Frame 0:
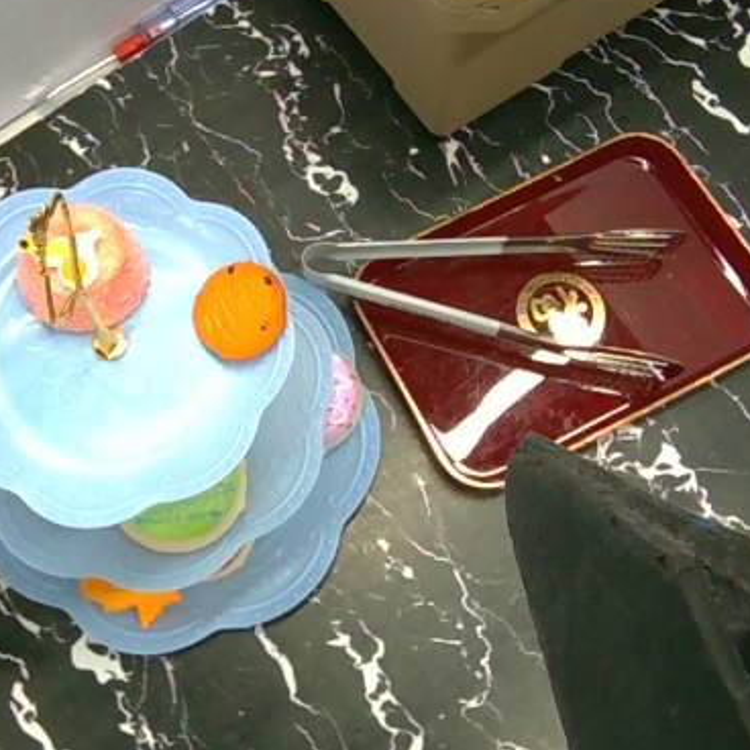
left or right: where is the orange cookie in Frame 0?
left

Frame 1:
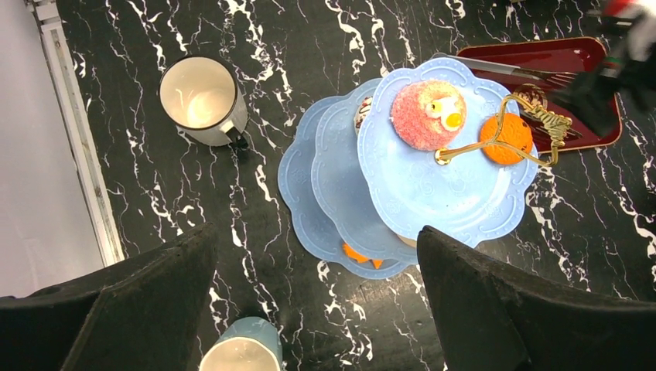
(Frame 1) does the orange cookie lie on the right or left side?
right

